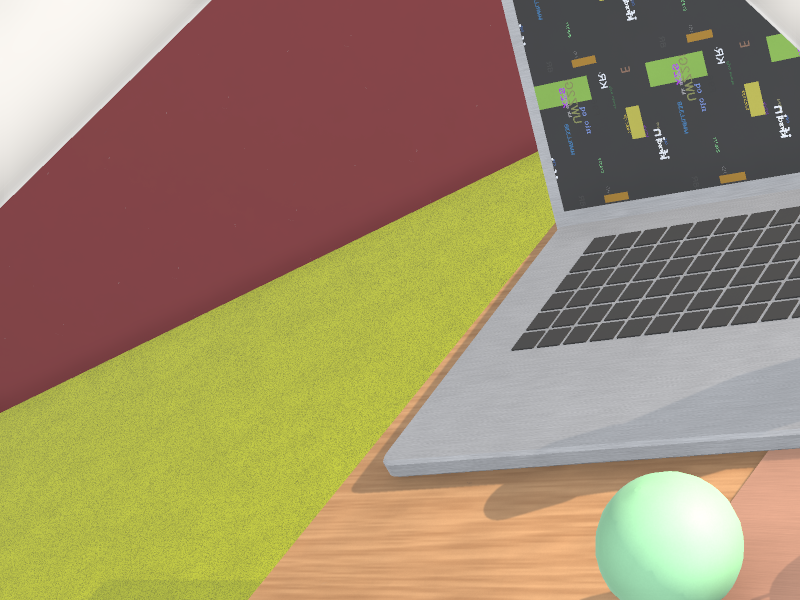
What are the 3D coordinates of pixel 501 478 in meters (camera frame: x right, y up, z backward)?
(0.055, -0.096, -1.221)

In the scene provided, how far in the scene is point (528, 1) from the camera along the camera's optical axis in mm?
1388

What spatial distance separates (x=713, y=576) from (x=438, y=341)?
241.7cm

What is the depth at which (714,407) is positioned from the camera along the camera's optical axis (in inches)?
45.04

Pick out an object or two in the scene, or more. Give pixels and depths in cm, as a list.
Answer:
- ball (669, 540): 98.7 cm

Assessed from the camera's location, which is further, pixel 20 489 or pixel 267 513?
pixel 20 489

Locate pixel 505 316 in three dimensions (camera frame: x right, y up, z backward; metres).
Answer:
(0.063, -0.010, -1.349)

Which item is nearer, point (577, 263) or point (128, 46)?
point (128, 46)

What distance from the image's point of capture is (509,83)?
3.783 meters

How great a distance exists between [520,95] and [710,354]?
2.628 m

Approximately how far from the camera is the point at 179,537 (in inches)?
129.38

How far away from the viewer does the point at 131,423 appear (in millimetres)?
3719

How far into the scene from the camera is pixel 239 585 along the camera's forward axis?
121.13 inches

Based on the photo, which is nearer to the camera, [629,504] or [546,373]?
[629,504]

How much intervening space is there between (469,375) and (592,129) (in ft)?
0.599

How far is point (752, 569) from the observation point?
40.67 inches

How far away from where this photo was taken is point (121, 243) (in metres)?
3.904

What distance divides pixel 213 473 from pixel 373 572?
222.4 cm
